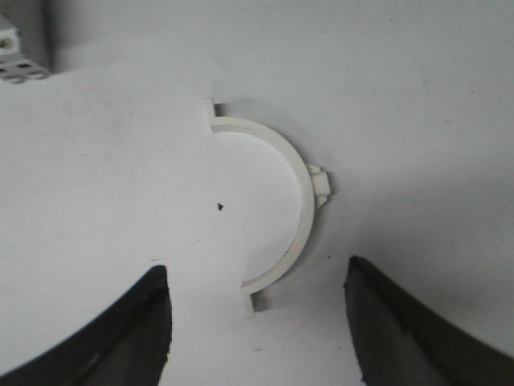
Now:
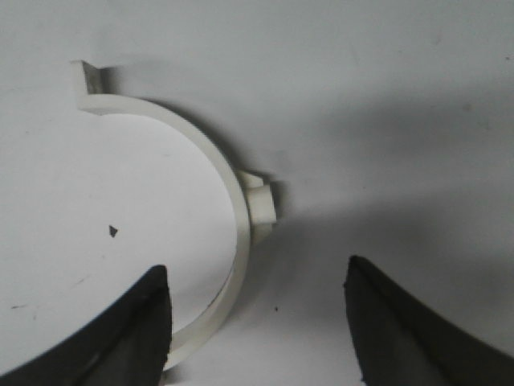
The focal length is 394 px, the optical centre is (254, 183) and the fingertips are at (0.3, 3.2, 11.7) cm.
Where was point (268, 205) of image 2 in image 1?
[325, 183]
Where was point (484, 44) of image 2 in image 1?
[456, 83]
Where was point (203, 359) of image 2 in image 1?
[280, 292]
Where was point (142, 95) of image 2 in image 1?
[245, 117]
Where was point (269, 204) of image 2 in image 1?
[326, 182]
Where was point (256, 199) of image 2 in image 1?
[317, 179]
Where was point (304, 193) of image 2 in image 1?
[346, 178]
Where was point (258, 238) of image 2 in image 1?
[319, 203]
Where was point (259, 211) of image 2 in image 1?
[319, 186]
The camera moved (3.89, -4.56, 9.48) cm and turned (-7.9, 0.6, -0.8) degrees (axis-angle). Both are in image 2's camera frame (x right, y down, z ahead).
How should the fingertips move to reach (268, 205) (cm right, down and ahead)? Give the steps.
Same point in image 1: (325, 183)
Lens distortion: small
With the camera's turn undone = (325, 183) rotated by (7.9, -0.6, 0.8) degrees = (322, 129)
Parallax in y = 129 - 205 = -76 px
Pixels from centre = 129 - 183 = -54 px
Depth = (focal length * move down - pixels from centre * move ahead) / parallax = (394 * (-4.56) - (-54) * 9.48) / (-76) = (-1796.64 - (-511.92)) / (-76) = -1284.72 / (-76) = 16.9 cm
Right of the camera = (x - centre x) * depth / focal length = (268 - 254) * 16.9 / 394 = 0.6 cm
Down from the camera = (y - centre y) * depth / focal length = (205 - 183) * 16.9 / 394 = 0.9 cm
From the fingertips = (right, down, depth) - fingertips = (0.6, 0.9, 16.9) - (0.3, 3.2, 11.7) = (0.3, -2.3, 5.2) cm
Between the fingers? no
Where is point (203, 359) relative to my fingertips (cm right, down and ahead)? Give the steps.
Same point in image 1: (280, 292)
Lens distortion: small
With the camera's turn undone = (280, 292) rotated by (7.9, -0.6, 0.8) degrees = (274, 236)
Parallax in y = 236 - 359 = -123 px
Pixels from centre = 236 - 183 = 53 px
Depth = (focal length * move down - pixels from centre * move ahead) / parallax = (394 * (-4.56) - 53 * 9.48) / (-123) = (-1796.64 - 502.44) / (-123) = -2299.08 / (-123) = 18.7 cm
Right of the camera: about -2.4 cm
Down from the camera: about 8.2 cm
From the fingertips = (right, down, depth) - fingertips = (-2.4, 8.2, 18.7) - (0.3, 3.2, 11.7) = (-2.7, 5.0, 7.0) cm
Between the fingers? no
